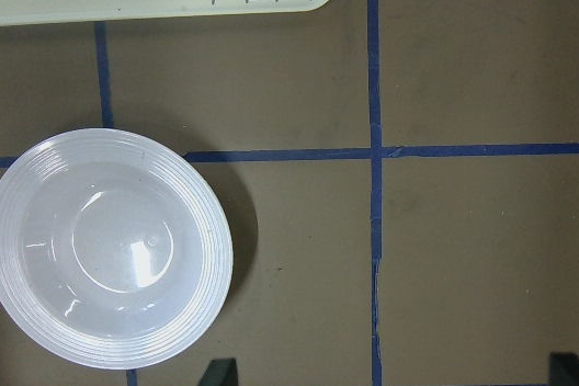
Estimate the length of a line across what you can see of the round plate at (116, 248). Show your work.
True span ~ 22.2 cm
Edge pixels: (115, 131), (115, 369)
Apparent span = 369 - 131 = 238 px
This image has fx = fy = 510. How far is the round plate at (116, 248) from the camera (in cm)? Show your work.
Distance = focal length * true span / apparent span = 510 * 22.2 / 238 = 47.6 cm
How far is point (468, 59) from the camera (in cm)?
45.7
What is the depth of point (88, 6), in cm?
45.2
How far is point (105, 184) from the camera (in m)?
0.465
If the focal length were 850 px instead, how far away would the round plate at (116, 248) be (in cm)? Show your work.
Distance = focal length * true span / apparent span = 850 * 22.2 / 238 = 79.3 cm
